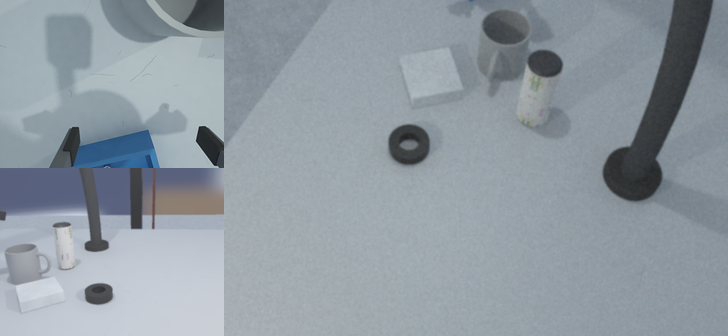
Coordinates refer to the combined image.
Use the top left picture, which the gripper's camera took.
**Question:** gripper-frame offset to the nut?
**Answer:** Move the gripper 1.1 inches left, 3.7 inches down and 2.1 inches forward.

